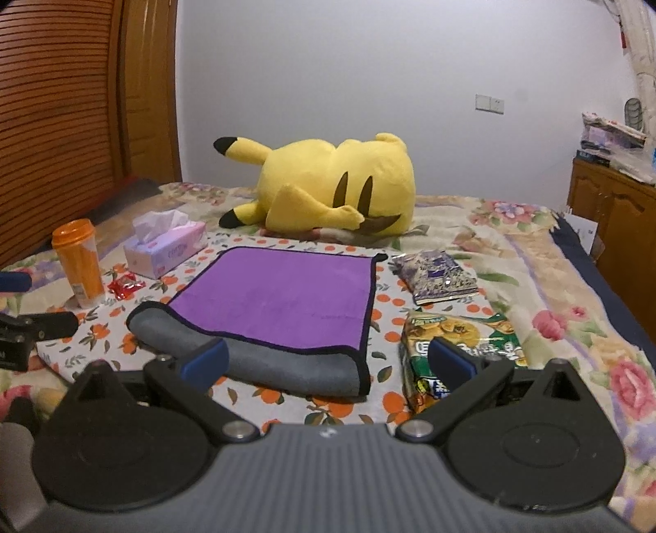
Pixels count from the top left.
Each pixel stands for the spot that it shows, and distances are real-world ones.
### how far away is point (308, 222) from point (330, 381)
about 42.7 centimeters

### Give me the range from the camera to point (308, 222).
about 64.9 centimeters

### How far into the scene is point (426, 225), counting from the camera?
about 73.0 centimeters

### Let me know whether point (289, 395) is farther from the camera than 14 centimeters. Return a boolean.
true

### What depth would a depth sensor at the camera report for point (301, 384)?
about 28.4 centimeters

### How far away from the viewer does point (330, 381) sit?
about 27.9 centimeters

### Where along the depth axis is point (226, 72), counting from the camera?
about 155.7 centimeters

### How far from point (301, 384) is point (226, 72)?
about 196.9 centimeters

